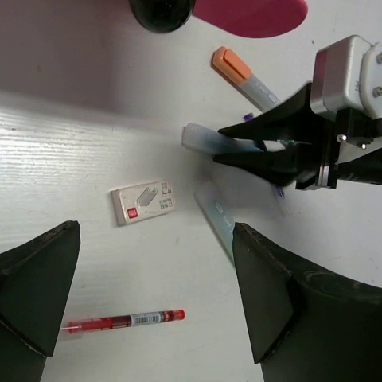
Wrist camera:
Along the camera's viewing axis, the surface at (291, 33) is 0.448 m out.
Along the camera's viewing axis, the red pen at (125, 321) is 0.259 m out.
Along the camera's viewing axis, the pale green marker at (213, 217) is 0.332 m out.
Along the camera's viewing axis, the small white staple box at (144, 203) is 0.266 m out.
